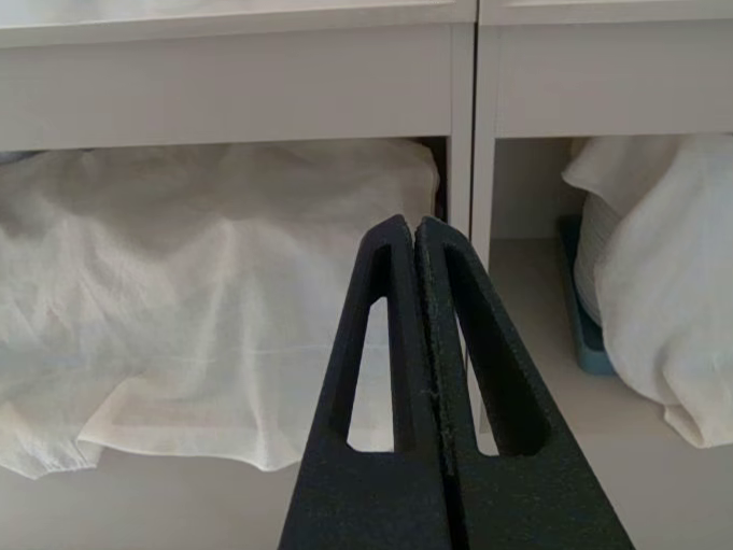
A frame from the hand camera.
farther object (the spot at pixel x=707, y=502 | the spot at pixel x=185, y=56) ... The spot at pixel x=707, y=502
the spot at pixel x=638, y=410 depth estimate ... 801 mm
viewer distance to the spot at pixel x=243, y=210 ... 762 mm
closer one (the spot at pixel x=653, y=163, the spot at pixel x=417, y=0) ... The spot at pixel x=417, y=0
